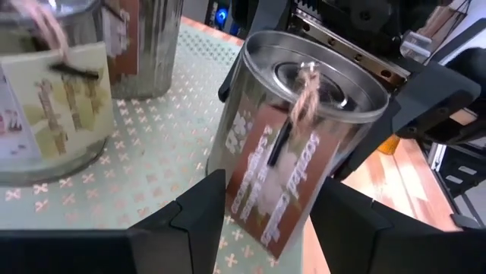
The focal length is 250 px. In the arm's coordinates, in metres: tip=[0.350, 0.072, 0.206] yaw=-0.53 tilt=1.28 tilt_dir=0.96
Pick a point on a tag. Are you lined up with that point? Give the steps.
Tag: at (64, 105)
Where the gripper would land if it went straight down: (238, 245)
Error right in the image: about -0.088 m
Error up in the image: about 0.010 m
Image right, in the arm's axes = (cos(yaw), sin(yaw)) = (cos(-0.53), sin(-0.53)) = (0.863, -0.506)
Image up, in the arm's axes = (-sin(yaw), cos(yaw)) = (0.506, 0.863)
Move = error right * image right + error up * image up = -0.088 * (0.863, -0.506) + 0.010 * (0.506, 0.863) = (-0.071, 0.053) m
Goal = tip + move = (0.350, 0.072) + (-0.071, 0.053) = (0.279, 0.125) m
Length of the move = sqrt((-0.071)^2 + 0.053^2) = 0.089 m
Lined up (within 0.02 m)? 0.089 >= 0.02, so no
